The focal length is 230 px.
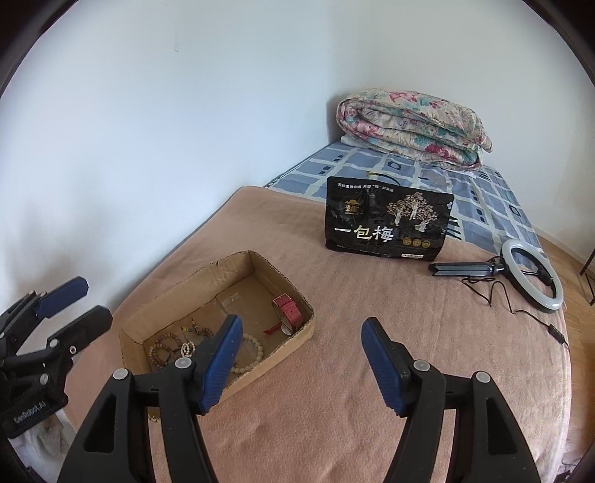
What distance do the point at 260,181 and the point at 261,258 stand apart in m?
0.427

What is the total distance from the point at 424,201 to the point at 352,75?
118.0cm

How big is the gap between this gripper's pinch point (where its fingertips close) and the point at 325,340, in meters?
0.207

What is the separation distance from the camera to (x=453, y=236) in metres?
0.494

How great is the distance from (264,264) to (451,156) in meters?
0.978

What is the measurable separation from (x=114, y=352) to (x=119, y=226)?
23.6 cm

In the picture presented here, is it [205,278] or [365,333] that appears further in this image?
[205,278]

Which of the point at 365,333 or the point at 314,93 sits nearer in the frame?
the point at 365,333

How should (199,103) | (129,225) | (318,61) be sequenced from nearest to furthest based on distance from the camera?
(129,225) < (199,103) < (318,61)

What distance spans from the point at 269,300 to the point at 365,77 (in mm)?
1477

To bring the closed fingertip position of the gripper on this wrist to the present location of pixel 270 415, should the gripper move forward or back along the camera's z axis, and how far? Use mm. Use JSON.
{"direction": "forward", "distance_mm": 109}

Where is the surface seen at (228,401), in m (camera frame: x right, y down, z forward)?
(-0.094, 0.190, 0.250)

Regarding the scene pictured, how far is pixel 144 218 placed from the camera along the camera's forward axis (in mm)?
386

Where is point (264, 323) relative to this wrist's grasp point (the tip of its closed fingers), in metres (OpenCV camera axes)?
(-0.054, 0.062, 0.200)

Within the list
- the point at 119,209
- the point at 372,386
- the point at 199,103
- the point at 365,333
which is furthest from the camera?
the point at 199,103

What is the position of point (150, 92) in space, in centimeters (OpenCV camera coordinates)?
(-28.3, -31.4, 27.6)

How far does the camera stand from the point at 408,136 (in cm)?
83.9

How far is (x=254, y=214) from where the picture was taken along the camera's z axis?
1.803 ft

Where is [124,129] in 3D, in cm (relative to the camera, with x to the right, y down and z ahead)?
(-31.5, -23.2, 27.2)

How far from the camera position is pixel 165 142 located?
36.4cm

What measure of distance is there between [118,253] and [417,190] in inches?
22.33

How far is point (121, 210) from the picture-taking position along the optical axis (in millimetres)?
331

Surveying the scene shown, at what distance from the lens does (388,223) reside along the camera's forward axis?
39.4cm

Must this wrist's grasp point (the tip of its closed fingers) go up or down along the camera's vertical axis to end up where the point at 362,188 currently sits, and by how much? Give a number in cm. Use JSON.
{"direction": "up", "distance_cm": 15.6}

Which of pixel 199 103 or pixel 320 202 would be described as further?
pixel 320 202

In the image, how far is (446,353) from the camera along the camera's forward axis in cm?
27.8

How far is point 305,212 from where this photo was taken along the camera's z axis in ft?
1.780
